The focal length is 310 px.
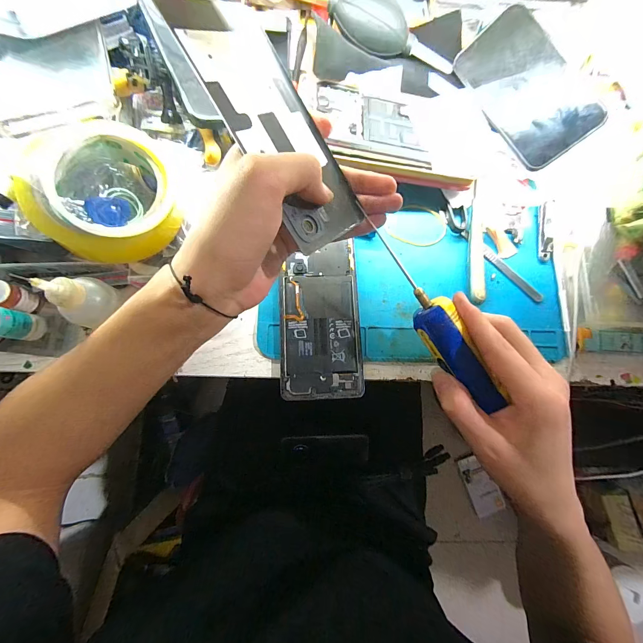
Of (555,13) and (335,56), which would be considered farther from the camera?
(555,13)

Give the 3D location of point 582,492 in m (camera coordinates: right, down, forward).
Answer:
(0.888, 0.582, 1.045)

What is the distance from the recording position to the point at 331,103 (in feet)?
0.986

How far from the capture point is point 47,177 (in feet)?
0.716

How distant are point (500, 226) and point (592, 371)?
0.550ft

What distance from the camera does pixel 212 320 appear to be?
203mm

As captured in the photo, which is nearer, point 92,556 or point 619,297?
point 619,297

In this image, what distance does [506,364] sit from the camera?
21.4 centimetres

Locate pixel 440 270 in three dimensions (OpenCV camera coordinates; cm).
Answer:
(11.9, -5.1, 30.8)

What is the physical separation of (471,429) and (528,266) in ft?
0.635

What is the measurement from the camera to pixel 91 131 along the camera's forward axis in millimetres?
240

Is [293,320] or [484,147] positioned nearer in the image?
[293,320]

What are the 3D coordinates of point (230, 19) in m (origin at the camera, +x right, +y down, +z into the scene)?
(-0.057, -0.190, 0.194)

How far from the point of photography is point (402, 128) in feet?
0.992

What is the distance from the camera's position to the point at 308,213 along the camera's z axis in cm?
20.4

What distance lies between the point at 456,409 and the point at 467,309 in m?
0.074

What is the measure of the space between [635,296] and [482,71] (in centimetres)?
26.5

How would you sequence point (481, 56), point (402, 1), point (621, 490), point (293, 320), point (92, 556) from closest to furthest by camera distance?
point (293, 320), point (481, 56), point (402, 1), point (92, 556), point (621, 490)

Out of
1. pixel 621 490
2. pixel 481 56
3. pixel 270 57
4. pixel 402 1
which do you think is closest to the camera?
pixel 270 57

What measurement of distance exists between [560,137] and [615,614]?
45.0cm

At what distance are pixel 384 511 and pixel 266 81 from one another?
0.545 metres

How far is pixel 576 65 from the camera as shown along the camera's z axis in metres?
0.323

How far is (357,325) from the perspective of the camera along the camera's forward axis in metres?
0.284
